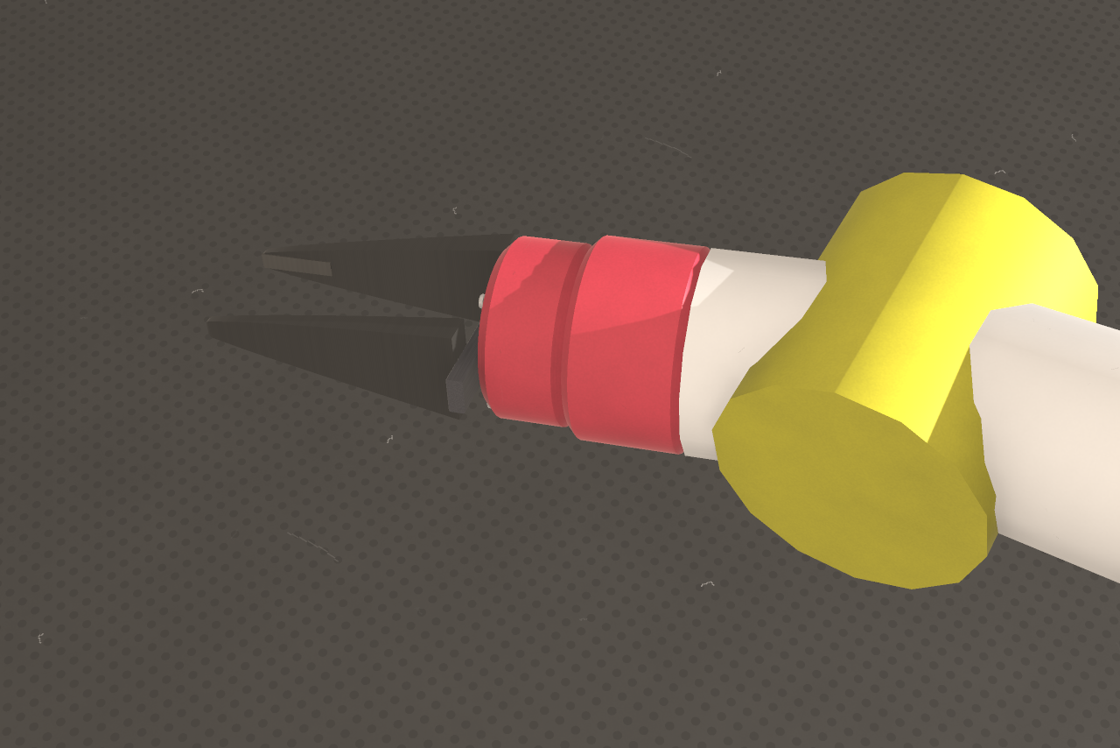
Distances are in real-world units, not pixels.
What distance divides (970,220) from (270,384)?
474 millimetres

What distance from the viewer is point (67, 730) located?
29.80 inches

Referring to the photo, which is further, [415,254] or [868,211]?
[415,254]

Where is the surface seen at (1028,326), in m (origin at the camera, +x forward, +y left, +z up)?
(0.482, -0.143, 0.015)

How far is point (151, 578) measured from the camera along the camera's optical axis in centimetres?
80.6

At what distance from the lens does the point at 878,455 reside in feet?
1.573

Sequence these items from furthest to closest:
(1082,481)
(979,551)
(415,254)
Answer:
(415,254) → (979,551) → (1082,481)

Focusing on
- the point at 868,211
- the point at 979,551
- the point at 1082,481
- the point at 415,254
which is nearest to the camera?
the point at 1082,481

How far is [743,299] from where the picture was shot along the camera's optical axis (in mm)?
512

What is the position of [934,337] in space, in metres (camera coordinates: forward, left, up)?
(0.481, -0.114, 0.011)

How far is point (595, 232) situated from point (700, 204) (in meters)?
0.067

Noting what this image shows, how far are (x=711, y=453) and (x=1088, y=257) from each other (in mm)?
481

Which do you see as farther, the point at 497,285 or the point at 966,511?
the point at 497,285

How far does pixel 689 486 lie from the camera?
83.6 centimetres

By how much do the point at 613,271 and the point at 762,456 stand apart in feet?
0.258

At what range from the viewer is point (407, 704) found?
2.504 feet

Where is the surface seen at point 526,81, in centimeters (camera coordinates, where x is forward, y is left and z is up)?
(102.2, 2.2, 18.9)

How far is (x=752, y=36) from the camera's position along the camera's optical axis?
1045mm

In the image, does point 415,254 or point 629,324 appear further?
point 415,254

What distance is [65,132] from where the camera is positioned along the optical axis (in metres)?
0.998

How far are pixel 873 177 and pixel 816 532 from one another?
1.587ft

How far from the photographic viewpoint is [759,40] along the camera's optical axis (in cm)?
104.2

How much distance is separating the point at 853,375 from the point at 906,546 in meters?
0.069
